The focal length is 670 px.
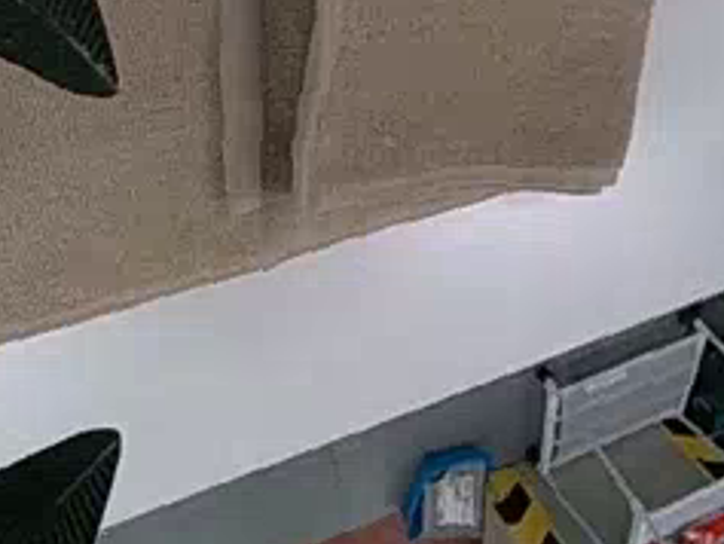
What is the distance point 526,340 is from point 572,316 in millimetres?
36

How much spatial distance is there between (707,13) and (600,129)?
3.89 inches

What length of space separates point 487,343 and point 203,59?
0.260m

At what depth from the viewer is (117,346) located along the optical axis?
1.082ft

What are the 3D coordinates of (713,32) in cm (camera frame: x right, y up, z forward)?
(19.1, 13.0, 34.9)

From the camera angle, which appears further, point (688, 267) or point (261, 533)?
point (261, 533)

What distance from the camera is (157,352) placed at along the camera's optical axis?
0.341m

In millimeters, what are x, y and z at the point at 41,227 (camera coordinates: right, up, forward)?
(-130, 18, 273)

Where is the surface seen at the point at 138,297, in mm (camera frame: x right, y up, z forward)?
(-101, -12, 305)

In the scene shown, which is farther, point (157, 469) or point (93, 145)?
point (157, 469)

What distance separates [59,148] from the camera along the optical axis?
0.845ft

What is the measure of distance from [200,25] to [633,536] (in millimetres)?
1751

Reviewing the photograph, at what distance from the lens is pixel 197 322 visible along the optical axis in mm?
339

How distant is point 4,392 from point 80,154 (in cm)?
13.4

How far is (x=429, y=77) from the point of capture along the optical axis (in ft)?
0.938

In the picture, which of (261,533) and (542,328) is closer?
(542,328)

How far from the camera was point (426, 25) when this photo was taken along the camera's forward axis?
0.895ft

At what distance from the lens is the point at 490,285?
1.311 ft

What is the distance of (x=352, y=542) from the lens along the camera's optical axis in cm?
205.5

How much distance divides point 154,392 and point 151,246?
100 millimetres

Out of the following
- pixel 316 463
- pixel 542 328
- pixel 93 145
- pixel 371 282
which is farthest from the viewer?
pixel 316 463

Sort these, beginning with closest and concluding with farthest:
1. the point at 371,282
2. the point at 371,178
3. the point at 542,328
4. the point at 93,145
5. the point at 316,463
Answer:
the point at 93,145 → the point at 371,178 → the point at 371,282 → the point at 542,328 → the point at 316,463

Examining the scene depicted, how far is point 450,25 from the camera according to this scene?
0.276 m
